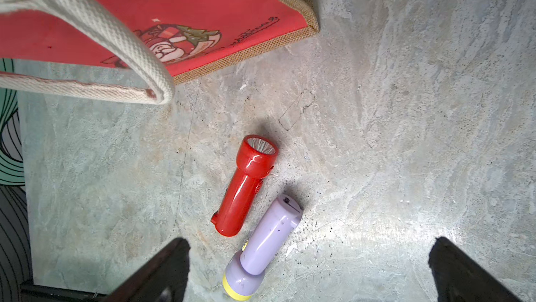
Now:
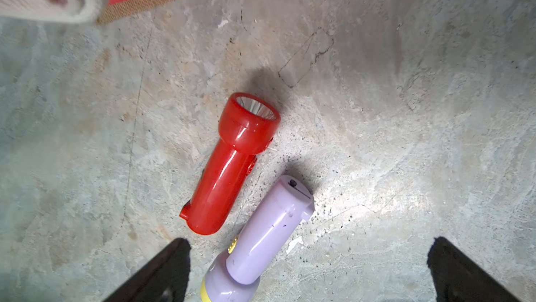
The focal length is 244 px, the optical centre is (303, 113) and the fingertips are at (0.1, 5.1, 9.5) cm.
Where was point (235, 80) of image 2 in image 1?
[250, 125]
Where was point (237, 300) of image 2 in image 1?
[246, 285]
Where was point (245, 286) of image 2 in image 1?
[253, 276]
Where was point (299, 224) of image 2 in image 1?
[293, 232]
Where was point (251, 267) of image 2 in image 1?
[257, 261]
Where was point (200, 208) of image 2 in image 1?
[224, 217]
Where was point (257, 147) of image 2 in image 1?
[261, 173]
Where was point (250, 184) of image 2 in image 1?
[260, 200]
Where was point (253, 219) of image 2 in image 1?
[259, 226]
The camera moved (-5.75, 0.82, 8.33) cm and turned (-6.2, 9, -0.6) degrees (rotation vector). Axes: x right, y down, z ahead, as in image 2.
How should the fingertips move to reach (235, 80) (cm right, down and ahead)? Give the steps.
Same point in image 1: (250, 125)
Lens distortion: small
With the camera's turn undone = (250, 125) rotated by (6.2, -9, 0.6) degrees = (208, 98)
Parallax in x = 208 − 235 = -27 px
Pixels from centre = 208 − 303 = -95 px
Depth = (focal length × move right − pixels from centre × move ahead) ÷ parallax = (244 × (-5.75) − (-95) × 8.33) ÷ (-27) = (-1403 − (-791.35)) ÷ (-27) = -611.65 ÷ (-27) = 22.7 cm
Right of the camera ≈ -6.3 cm
Down from the camera ≈ -2.8 cm
From the fingertips = (right, down, depth) − fingertips = (-6.3, -2.8, 22.7) − (0.1, 5.1, 9.5) = (-6.4, -7.9, 13.2) cm
Would the fingertips close on that exact spot? no
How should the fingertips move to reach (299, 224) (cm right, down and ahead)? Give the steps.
Same point in image 1: (293, 232)
Lens distortion: small
With the camera's turn undone = (293, 232) rotated by (6.2, -9, 0.6) degrees = (254, 202)
Parallax in x = 254 − 299 = -45 px
Pixels from centre = 254 − 303 = -49 px
Depth = (focal length × move right − pixels from centre × move ahead) ÷ parallax = (244 × (-5.75) − (-49) × 8.33) ÷ (-45) = (-1403 − (-408.17)) ÷ (-45) = -994.83 ÷ (-45) = 22.1 cm
Right of the camera ≈ -0.4 cm
Down from the camera ≈ 9.4 cm
From the fingertips = (right, down, depth) − fingertips = (-0.4, 9.4, 22.1) − (0.1, 5.1, 9.5) = (-0.5, 4.3, 12.6) cm
Would the fingertips close on that exact spot? no
